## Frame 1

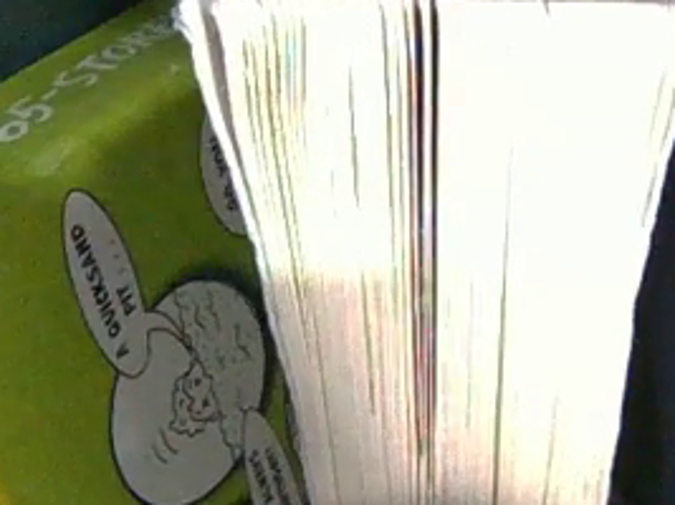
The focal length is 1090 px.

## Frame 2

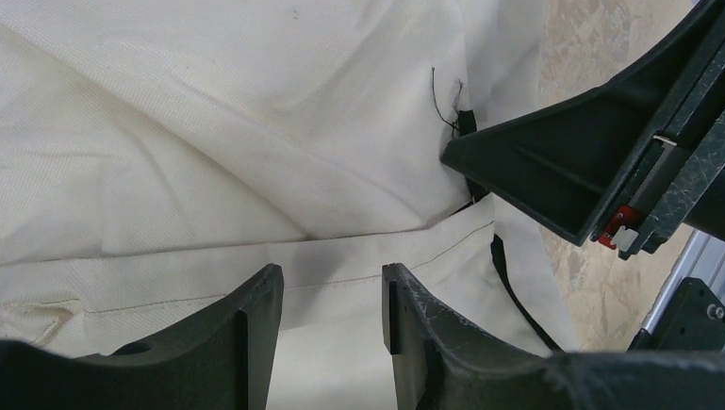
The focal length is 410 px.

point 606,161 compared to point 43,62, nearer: point 43,62
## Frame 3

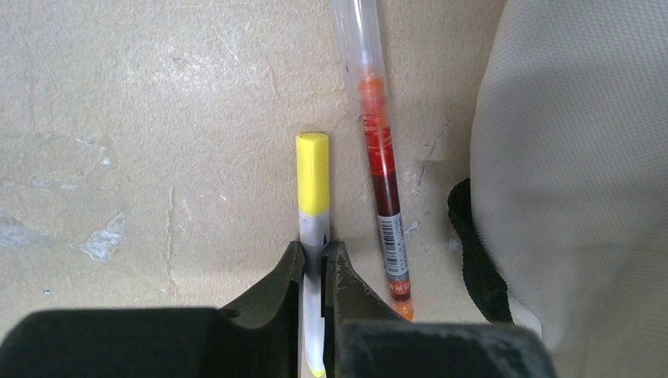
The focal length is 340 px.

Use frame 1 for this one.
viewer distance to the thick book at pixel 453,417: 8.7 cm
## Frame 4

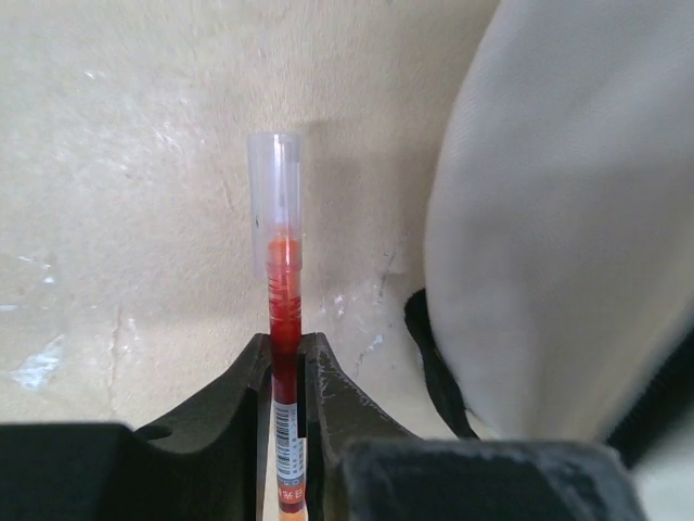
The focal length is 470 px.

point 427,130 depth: 17.1 cm
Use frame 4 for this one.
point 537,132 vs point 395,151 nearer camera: point 537,132
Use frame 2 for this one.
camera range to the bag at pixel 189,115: 14.4 cm
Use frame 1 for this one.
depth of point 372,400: 8.7 cm
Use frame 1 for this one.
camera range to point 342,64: 7.8 cm
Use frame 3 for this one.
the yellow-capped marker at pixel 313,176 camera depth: 13.0 cm
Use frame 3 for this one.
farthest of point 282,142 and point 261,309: point 282,142
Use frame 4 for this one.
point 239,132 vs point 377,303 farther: point 377,303
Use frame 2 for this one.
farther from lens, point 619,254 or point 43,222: point 619,254
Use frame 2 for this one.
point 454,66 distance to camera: 21.1 cm
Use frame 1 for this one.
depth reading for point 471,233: 8.2 cm
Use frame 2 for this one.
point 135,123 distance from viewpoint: 14.6 cm
